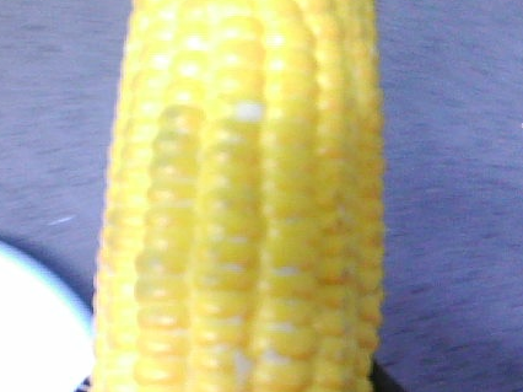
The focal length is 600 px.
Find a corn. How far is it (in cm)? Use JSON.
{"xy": [240, 278], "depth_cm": 7.6}
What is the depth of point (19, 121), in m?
0.271
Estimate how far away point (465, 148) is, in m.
0.259
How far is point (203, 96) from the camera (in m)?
0.082
